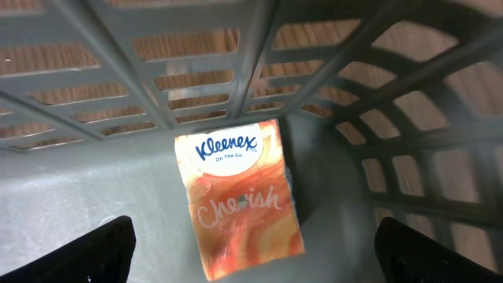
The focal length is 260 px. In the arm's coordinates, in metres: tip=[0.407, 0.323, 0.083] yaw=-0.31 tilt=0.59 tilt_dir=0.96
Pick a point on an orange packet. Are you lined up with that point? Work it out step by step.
Orange packet: pixel (229, 158)
Spot straight below the gripper: (238, 216)
Gap right in the picture ≈ -0.004 m
Gap up in the picture ≈ 0.029 m
Picture right, in the arm's axes = (cos(yaw), sin(yaw)) = (cos(-0.31), sin(-0.31)) = (0.952, -0.305)
Picture up, in the arm's axes = (-sin(yaw), cos(yaw)) = (0.305, 0.952)
Move = gap right * picture right + gap up * picture up = -0.004 * (0.952, -0.305) + 0.029 * (0.305, 0.952) = (0.005, 0.029) m
Goal = tip + move = (0.407, 0.323) + (0.005, 0.029) = (0.412, 0.352) m
Distance to move = sqrt(0.005^2 + 0.029^2) = 0.029 m
Lined up (within 0.02 m)? 0.029 >= 0.02, so no
